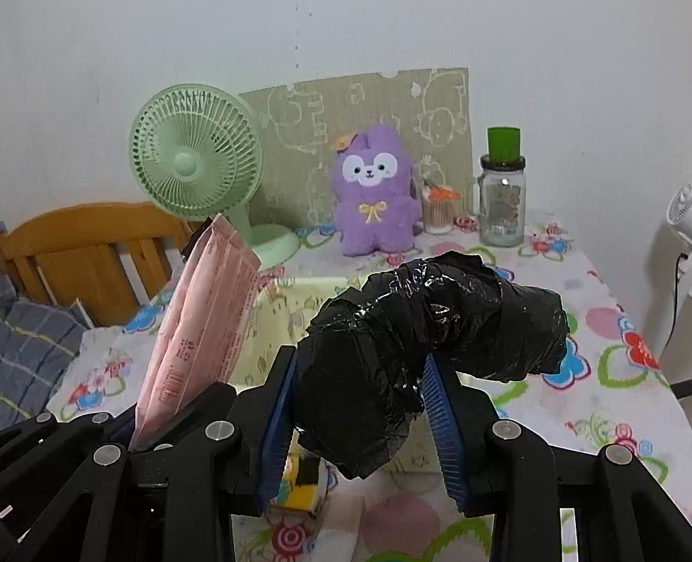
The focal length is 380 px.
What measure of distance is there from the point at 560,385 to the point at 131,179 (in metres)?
0.886

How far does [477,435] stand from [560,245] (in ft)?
1.887

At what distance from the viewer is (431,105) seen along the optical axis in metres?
0.609

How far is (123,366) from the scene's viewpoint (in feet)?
1.440

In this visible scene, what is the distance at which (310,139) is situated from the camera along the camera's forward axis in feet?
2.203

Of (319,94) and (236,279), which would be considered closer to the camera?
(236,279)

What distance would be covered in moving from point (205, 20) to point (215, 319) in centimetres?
69.2

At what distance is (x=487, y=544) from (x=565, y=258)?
1.462 feet

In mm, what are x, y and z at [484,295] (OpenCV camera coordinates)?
(39, 4, 103)

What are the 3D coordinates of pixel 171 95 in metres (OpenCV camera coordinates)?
(-0.244, -0.251, 0.441)

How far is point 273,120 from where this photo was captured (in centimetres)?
66.1

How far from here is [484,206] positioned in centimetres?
56.0

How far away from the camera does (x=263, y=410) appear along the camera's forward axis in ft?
0.288

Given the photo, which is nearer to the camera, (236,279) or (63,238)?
(236,279)

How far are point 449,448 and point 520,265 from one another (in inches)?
19.75

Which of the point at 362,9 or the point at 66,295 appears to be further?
the point at 66,295

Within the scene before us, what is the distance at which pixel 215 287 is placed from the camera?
0.457 ft

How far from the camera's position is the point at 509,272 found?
0.512m

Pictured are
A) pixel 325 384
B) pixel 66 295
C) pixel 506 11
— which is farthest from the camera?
pixel 66 295

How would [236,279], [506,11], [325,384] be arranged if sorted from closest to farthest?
[325,384], [236,279], [506,11]

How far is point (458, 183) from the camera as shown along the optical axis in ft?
2.213

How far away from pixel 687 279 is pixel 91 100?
1333 mm

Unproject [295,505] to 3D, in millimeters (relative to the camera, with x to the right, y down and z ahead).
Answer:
(-39, 167, 248)
